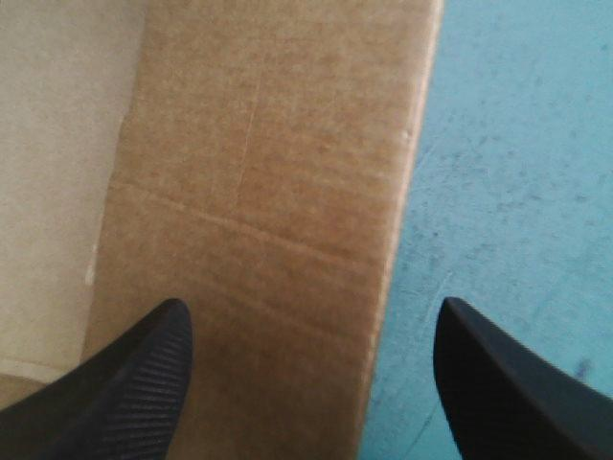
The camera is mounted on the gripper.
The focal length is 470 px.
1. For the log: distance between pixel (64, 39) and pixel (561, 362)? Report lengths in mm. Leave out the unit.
262
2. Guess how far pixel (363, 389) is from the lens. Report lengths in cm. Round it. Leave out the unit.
10
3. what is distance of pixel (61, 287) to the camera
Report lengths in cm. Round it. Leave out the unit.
21
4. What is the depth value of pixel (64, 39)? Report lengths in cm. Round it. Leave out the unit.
21
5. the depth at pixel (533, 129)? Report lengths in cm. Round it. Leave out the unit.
22
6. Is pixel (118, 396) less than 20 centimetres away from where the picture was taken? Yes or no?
Yes
